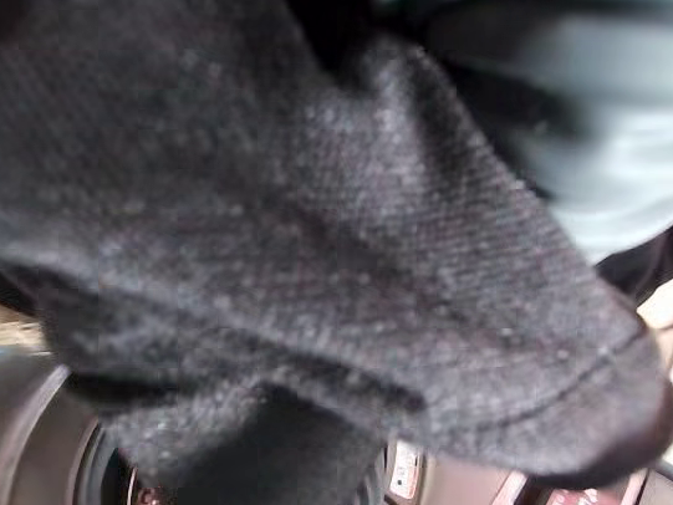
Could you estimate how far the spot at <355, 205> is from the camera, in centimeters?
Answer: 6.4 centimeters.
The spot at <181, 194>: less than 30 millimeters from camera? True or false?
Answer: False.
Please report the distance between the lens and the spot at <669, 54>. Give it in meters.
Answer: 0.053 meters.
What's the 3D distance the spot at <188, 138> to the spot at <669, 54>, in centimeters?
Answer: 6.8 centimeters.
